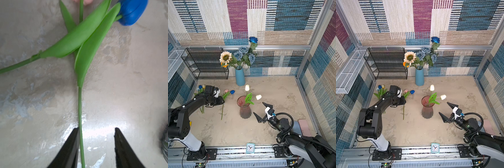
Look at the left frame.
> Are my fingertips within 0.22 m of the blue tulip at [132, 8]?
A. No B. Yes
B
